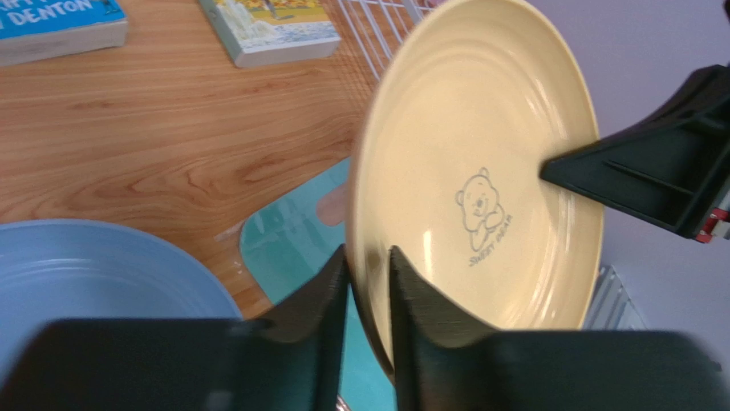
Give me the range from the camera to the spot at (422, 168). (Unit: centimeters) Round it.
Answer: Somewhere near 17 centimeters.
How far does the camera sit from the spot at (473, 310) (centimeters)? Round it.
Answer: Around 19 centimeters.
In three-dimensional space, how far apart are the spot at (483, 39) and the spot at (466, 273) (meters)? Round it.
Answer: Just about 0.12 meters.
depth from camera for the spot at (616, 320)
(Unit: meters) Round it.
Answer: 0.65 meters.
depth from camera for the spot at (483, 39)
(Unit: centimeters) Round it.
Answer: Roughly 18 centimeters.
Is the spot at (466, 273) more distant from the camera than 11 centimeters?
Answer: yes
